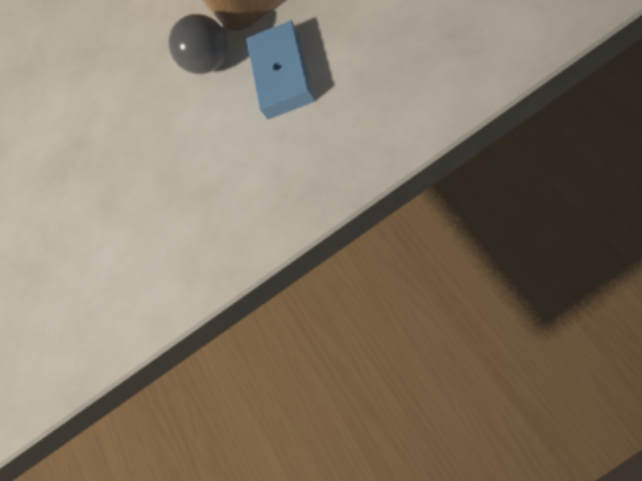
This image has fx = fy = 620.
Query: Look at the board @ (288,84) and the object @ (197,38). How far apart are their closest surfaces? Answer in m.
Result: 0.013 metres.
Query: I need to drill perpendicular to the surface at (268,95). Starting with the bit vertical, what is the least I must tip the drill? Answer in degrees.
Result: 0 deg.
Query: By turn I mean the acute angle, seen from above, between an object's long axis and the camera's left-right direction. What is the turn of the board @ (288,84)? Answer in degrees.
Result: 78 deg.
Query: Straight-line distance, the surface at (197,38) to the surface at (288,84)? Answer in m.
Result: 0.068 metres.
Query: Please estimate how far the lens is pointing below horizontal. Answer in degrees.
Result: 62 deg.
